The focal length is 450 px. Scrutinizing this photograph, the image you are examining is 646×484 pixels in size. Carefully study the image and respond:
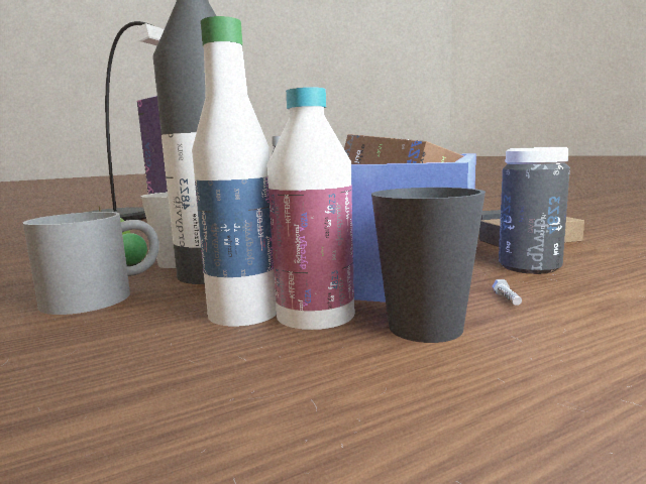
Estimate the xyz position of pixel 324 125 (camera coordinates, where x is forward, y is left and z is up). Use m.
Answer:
(0.330, -0.001, 0.086)

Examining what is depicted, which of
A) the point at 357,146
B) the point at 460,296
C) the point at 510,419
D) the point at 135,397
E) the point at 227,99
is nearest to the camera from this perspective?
the point at 510,419

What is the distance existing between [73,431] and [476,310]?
29.3 cm

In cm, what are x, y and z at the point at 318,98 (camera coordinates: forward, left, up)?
(32.6, 0.3, 10.5)

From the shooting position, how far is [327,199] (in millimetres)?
323

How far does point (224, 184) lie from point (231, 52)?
0.317ft

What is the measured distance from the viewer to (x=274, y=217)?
339mm

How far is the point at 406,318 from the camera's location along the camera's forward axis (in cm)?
31.1

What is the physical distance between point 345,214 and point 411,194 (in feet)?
0.19

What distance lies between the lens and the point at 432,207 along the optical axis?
0.917 ft

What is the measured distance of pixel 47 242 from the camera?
382 mm

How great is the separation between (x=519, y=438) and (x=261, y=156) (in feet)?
0.81

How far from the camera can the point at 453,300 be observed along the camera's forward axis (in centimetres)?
30.3

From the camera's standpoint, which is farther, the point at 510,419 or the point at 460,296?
the point at 460,296

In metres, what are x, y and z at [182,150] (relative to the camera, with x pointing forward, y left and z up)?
(0.442, 0.139, 0.090)

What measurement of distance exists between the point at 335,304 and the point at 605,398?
17.8cm

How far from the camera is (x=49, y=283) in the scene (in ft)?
1.28

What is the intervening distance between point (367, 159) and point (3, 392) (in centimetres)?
40.3

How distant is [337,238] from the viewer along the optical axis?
33.3 cm

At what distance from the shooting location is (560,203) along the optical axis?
1.448ft

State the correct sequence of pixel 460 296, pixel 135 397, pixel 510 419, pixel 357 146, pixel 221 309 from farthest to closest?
1. pixel 357 146
2. pixel 221 309
3. pixel 460 296
4. pixel 135 397
5. pixel 510 419

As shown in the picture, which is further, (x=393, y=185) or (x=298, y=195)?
(x=393, y=185)
